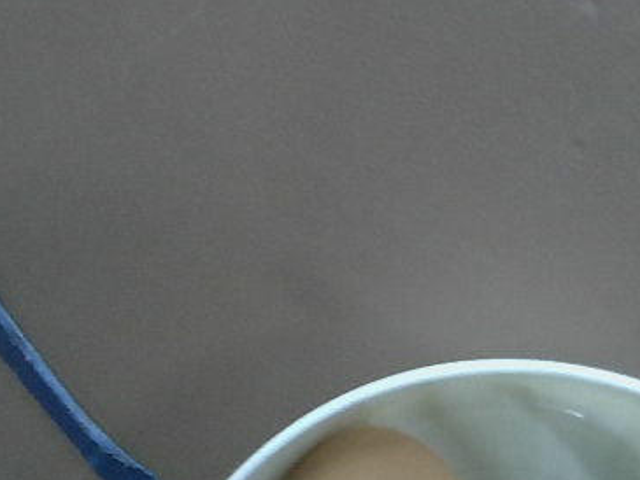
The distance between the lens and point (x=451, y=349) is 17.5 cm.
Point (x=404, y=349) appears at a camera distance of 17.6 cm.
As the crow flies, point (x=451, y=349) to point (x=404, y=349) is 1.0 cm.
Straight-line distance, point (x=419, y=240) to point (x=305, y=191): 2.7 cm.
